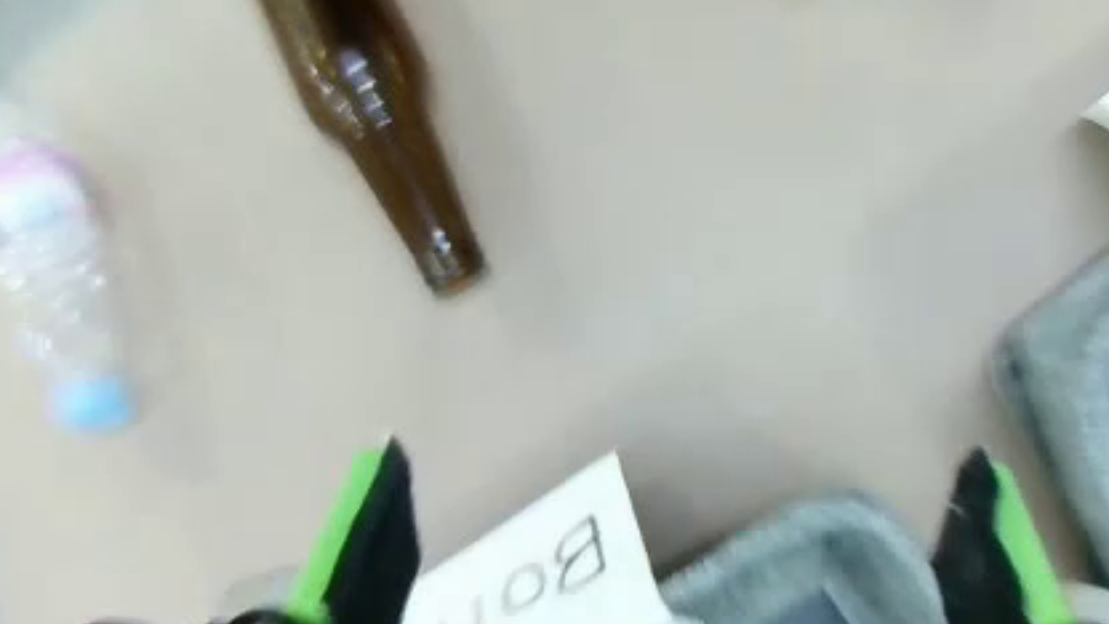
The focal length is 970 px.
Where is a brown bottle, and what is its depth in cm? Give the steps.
Position in the image: (345, 38)
Endpoints: (306, 105), (416, 59)
Span in the image = sqrt((416 - 306)**2 + (105 - 59)**2) = 119 px
True span ~ 4.8 cm
Depth = focal length * true span / span in the image = 970 * 4.8 / 119 = 39.1 cm
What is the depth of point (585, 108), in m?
0.401
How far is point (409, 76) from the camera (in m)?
0.380
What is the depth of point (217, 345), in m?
0.415
